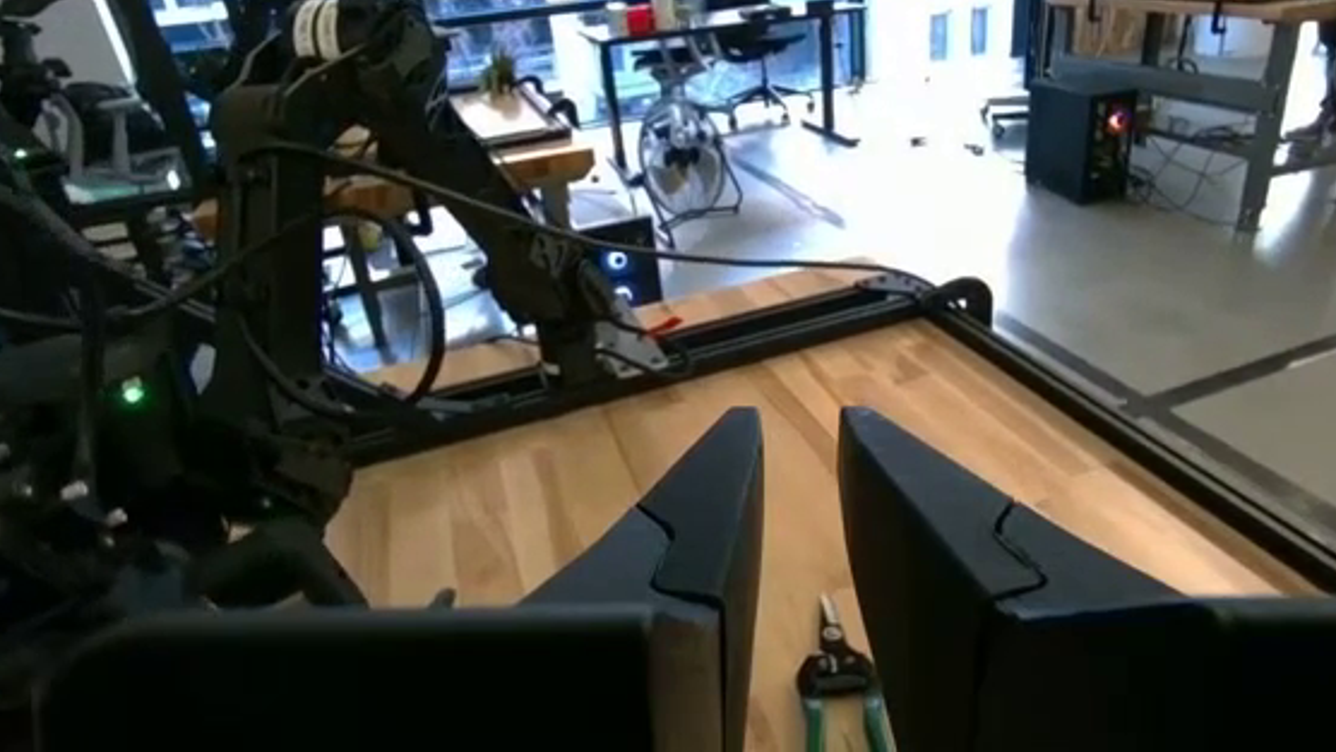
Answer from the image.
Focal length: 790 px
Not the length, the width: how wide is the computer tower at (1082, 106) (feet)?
about 1.4 feet
